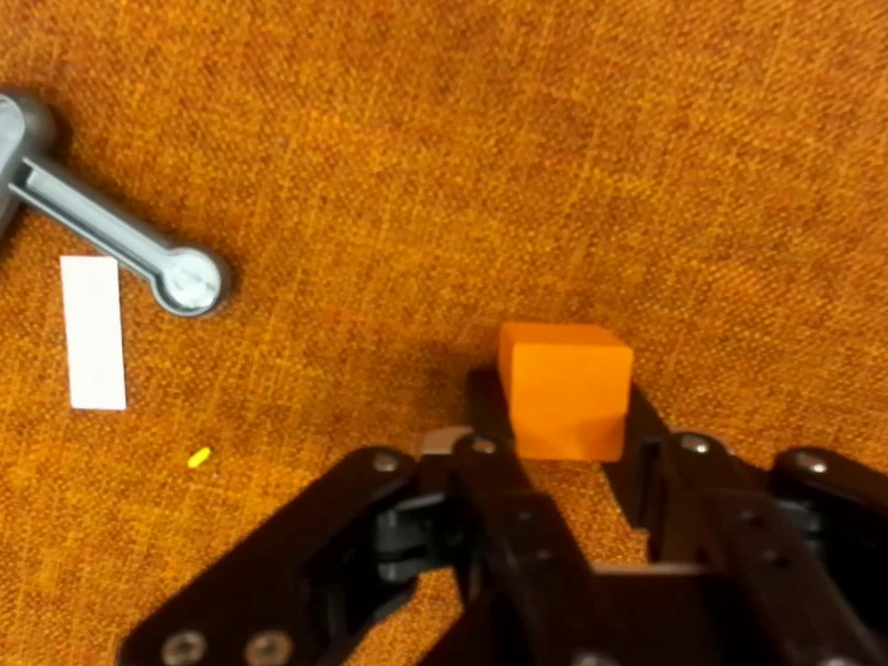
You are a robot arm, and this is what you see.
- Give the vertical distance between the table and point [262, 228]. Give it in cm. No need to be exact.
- 0cm
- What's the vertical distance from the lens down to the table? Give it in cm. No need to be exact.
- 16cm
